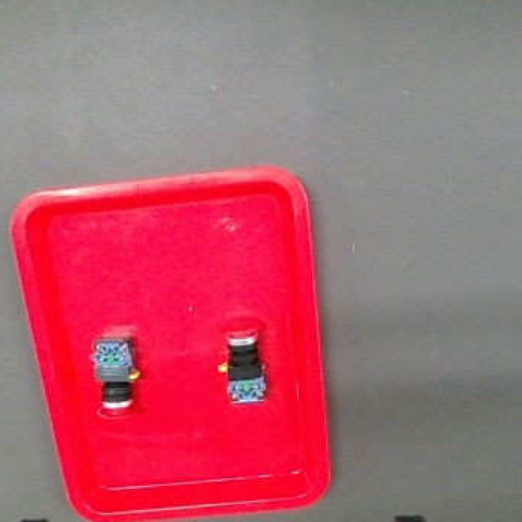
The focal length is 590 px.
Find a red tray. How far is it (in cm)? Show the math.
Location: (165, 261)
Edge pixels: (155, 180), (192, 514)
Span in the image = sqrt((192 - 155)^2 + (514 - 180)^2) = 336 px
True span ≈ 33.5 cm
Distance from the camera = focal length * true span / span in the image = 590 * 33.5 / 336 = 58.8 cm
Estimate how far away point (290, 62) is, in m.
0.505
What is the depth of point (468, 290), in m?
0.557
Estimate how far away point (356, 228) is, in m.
0.543
